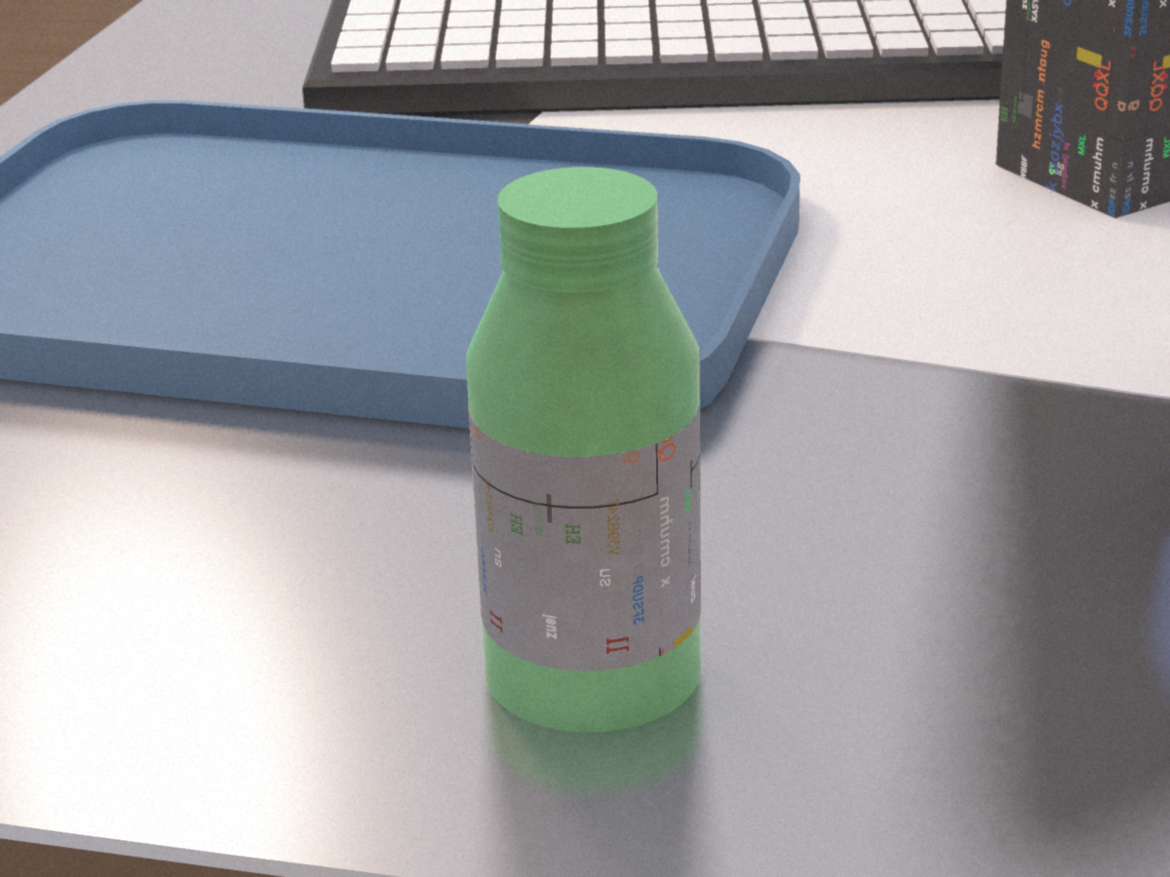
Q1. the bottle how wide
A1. 4.4 cm

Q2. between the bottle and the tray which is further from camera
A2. The tray

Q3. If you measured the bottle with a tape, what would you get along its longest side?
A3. 11.3 cm

